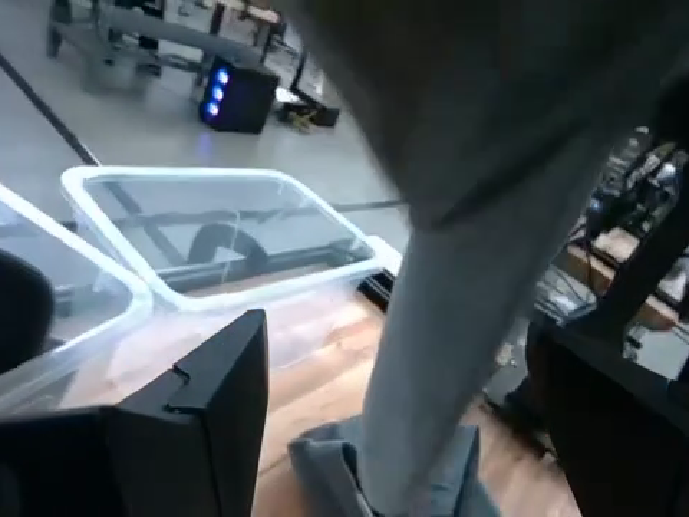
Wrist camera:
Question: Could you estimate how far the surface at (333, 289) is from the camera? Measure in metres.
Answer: ~0.46 m

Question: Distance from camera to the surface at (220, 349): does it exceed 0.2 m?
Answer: No

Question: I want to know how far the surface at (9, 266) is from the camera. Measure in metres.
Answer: ~0.22 m

